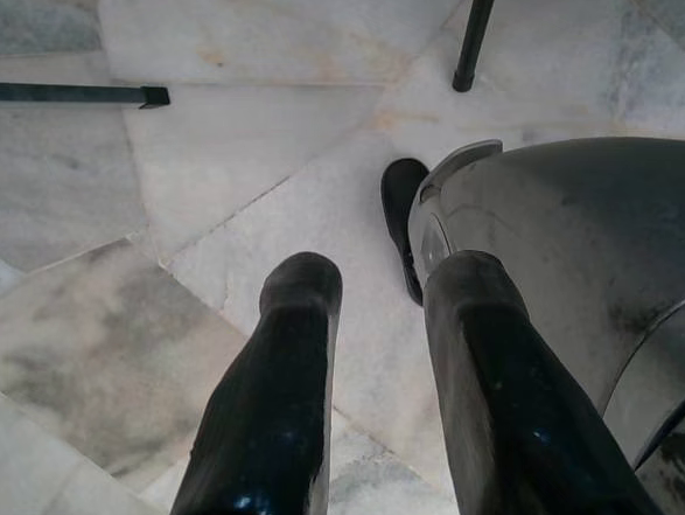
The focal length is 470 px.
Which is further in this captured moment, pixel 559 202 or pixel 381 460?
pixel 381 460

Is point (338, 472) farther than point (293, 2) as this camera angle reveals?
Yes

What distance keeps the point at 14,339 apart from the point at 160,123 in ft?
1.141

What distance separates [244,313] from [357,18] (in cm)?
38.4

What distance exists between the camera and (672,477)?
4.09 inches

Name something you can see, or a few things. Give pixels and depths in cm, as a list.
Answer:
- marble floor (207, 189): 57.9 cm

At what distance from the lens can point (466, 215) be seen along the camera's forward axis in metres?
0.187

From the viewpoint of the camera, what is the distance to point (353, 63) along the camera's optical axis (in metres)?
0.555

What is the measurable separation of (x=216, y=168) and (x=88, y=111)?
16.7 centimetres

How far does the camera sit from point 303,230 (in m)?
0.587

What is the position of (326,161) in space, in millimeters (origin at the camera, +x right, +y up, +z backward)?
(-20, 116, -574)

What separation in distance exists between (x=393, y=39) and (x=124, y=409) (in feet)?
1.924

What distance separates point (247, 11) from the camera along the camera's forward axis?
544mm

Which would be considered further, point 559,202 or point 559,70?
point 559,70

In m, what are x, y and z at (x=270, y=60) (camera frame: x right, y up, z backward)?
(-0.086, 0.232, -0.554)

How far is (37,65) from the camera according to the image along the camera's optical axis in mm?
555

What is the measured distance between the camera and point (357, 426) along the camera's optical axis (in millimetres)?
624

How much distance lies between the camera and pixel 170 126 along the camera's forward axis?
1.858ft
